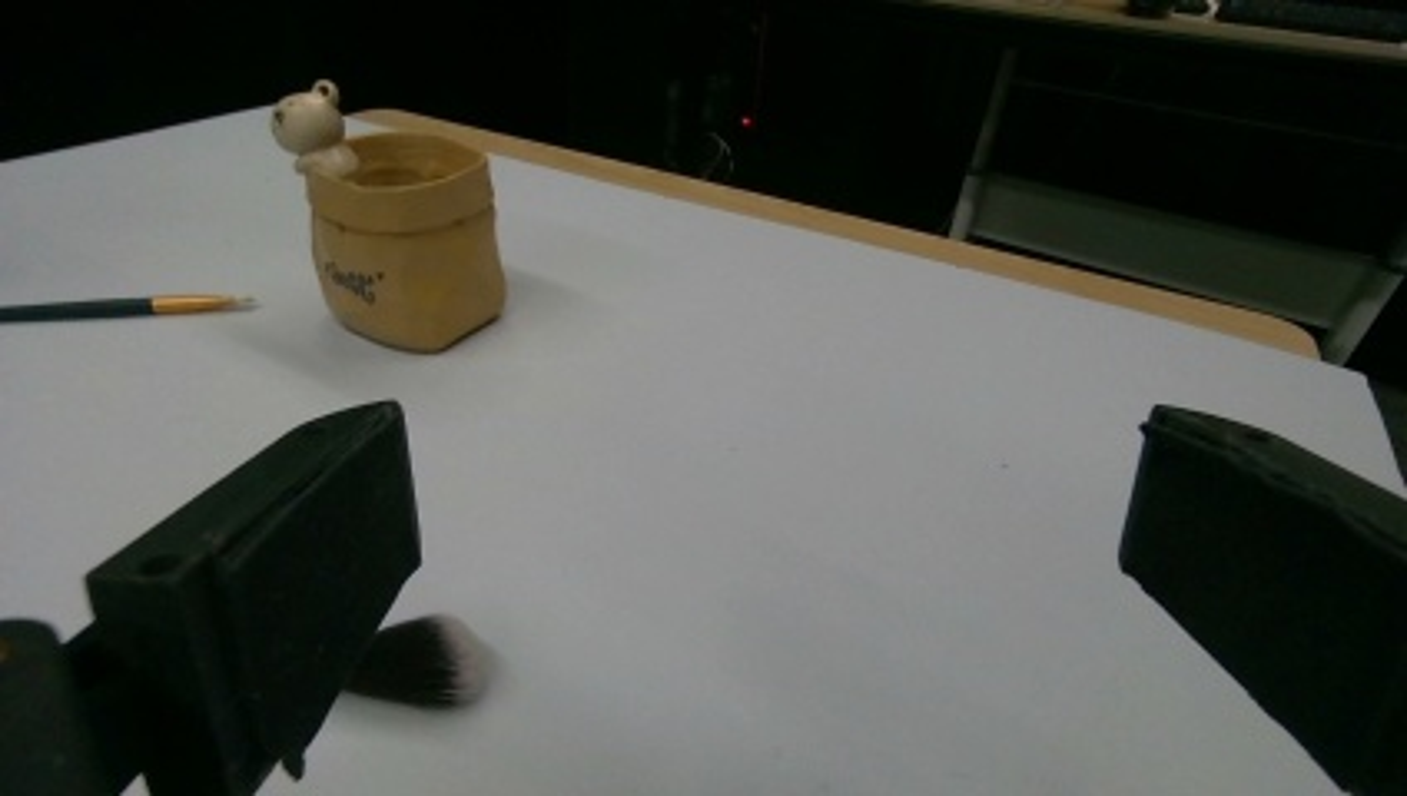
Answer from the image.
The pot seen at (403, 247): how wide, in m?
0.079 meters.
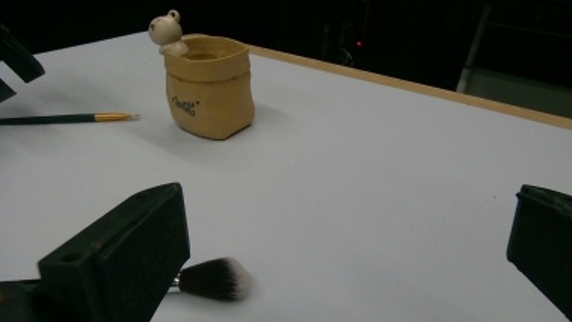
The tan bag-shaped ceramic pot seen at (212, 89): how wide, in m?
0.076 meters.
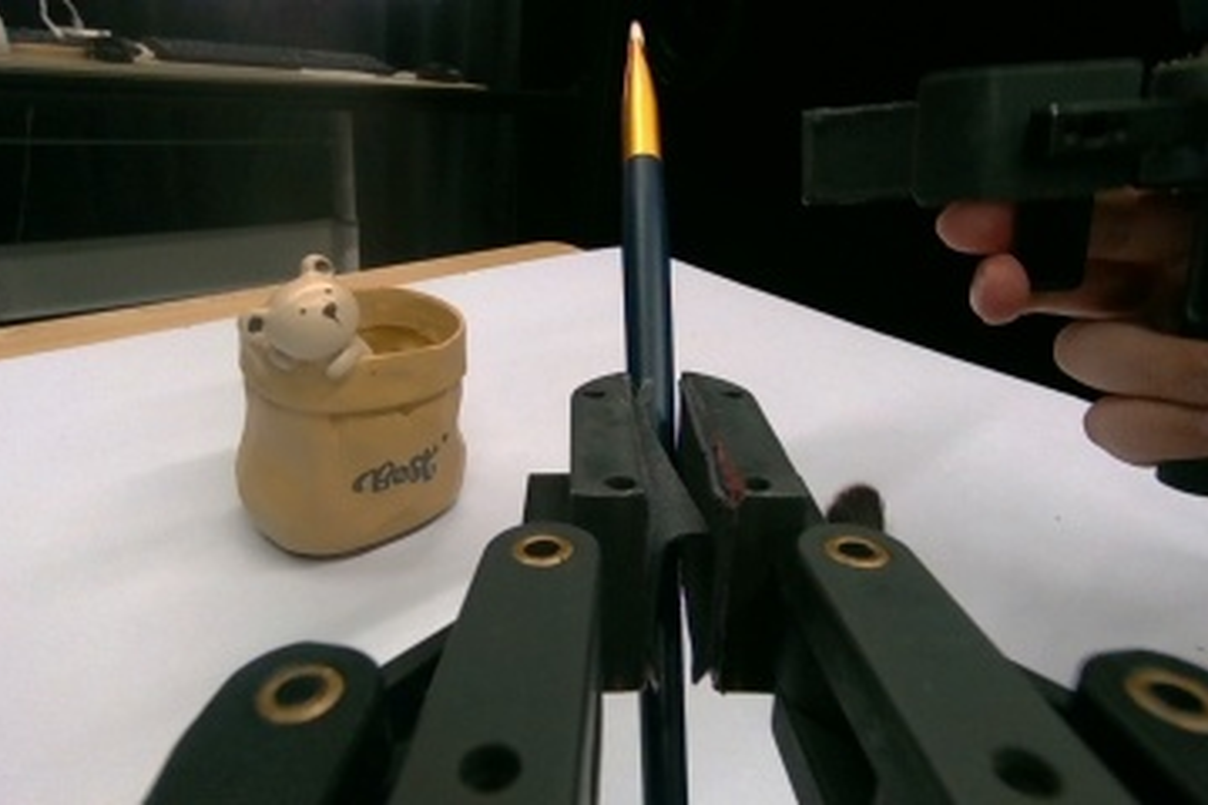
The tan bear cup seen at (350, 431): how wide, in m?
0.072 meters.
